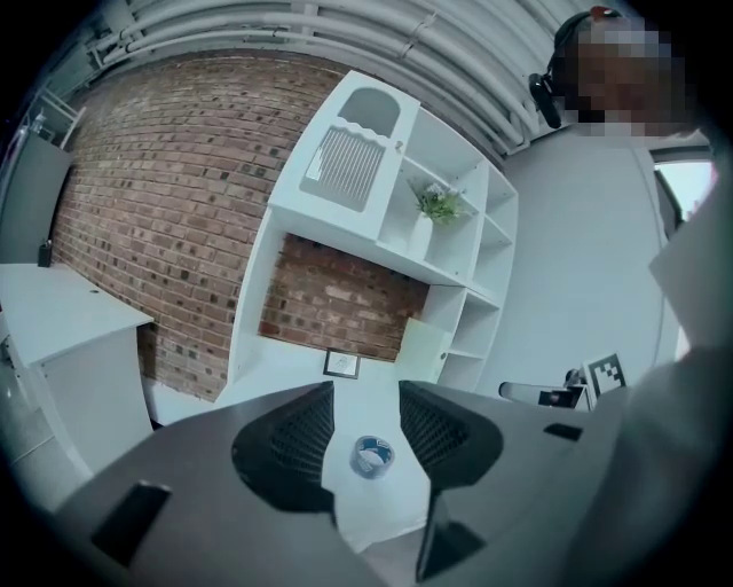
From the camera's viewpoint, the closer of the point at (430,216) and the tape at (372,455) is the tape at (372,455).
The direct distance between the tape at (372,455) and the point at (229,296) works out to 78.3 cm.
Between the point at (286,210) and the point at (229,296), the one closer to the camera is the point at (286,210).
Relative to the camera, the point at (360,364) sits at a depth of 74.6 cm.
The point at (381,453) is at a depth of 32.6 cm.
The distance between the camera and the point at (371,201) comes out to 45.2 cm.
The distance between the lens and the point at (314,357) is 69.8 cm.
